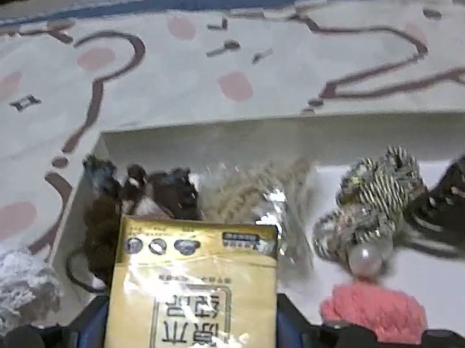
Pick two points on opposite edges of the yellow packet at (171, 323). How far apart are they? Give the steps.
Physical span ≈ 4.4 cm
Edge pixels: (107, 323), (275, 325)
Apparent span = sqrt((275 - 107)^2 + (325 - 323)^2) = 168 px
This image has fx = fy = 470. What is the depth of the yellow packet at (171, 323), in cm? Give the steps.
Depth = focal length * physical span / apparent span = 470 * 4.4 / 168 = 12.3 cm
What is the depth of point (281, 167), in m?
0.30
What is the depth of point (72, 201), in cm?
30.0
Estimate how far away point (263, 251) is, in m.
0.13
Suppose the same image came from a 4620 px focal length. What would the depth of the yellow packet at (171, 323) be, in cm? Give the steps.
Depth = focal length * physical span / apparent span = 4620 * 4.4 / 168 = 121.0 cm
